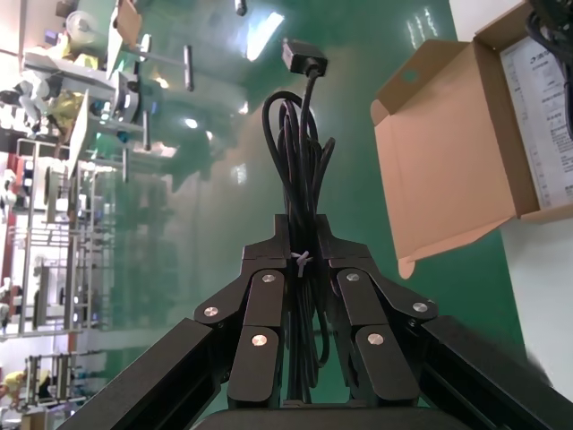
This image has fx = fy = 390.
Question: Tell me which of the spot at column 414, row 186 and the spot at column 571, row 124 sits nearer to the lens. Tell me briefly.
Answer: Going with the spot at column 571, row 124.

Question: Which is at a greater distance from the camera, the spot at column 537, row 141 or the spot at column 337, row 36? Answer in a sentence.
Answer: The spot at column 337, row 36 sits farther back.

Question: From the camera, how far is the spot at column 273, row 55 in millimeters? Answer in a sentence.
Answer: The depth is 2373 mm.

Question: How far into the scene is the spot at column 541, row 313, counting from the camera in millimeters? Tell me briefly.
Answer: Approximately 455 mm.

